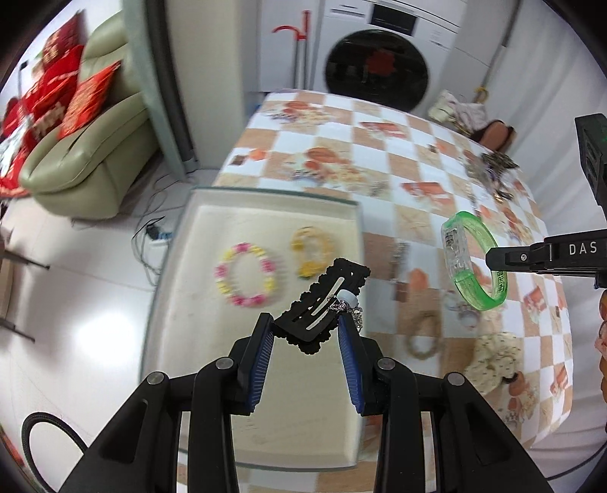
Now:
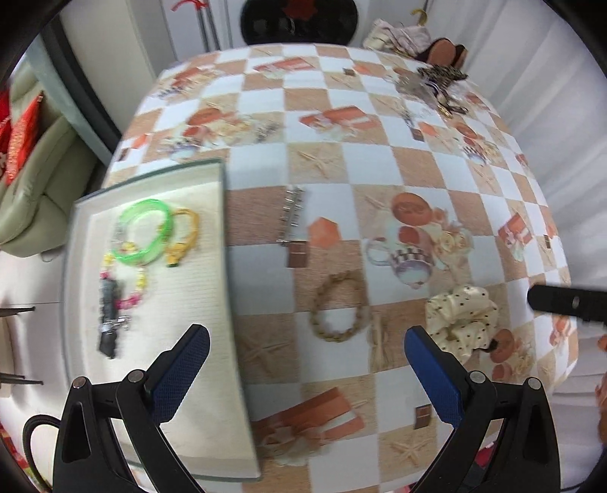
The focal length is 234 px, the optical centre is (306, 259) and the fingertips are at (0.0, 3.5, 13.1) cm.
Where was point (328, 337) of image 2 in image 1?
[415, 355]
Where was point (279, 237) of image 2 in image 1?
[389, 276]
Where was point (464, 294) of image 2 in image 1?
[502, 336]
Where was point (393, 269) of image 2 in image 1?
[458, 314]
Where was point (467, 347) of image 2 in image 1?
[499, 375]
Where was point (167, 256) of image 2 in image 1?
[301, 268]
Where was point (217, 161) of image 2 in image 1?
[353, 204]
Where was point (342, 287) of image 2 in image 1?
[427, 321]
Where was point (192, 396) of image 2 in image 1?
[290, 392]
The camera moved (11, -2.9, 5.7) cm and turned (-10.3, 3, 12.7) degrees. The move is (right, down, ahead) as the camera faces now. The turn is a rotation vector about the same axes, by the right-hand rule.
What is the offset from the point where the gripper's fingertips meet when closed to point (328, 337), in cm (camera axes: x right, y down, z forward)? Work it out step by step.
Same point in image 1: (415, 355)
Lens distortion: too large to triangulate
Depth ≈ 19.4 cm
Right of the camera ≈ 1.9 cm
Down from the camera ≈ 6.8 cm
From the fingertips = (right, down, depth) − fingertips = (1.9, 6.8, 19.4) − (0.0, 3.5, 13.1) = (1.9, 3.3, 6.3) cm
Would closing now pinch that exact spot? no
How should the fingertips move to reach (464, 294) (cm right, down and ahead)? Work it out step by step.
Same point in image 1: (502, 336)
Lens distortion: too large to triangulate
Depth ≈ 16.5 cm
Right of the camera ≈ 13.5 cm
Down from the camera ≈ 3.0 cm
From the fingertips = (right, down, depth) − fingertips = (13.5, 3.0, 16.5) − (0.0, 3.5, 13.1) = (13.5, -0.5, 3.4) cm
Would closing now pinch that exact spot? no
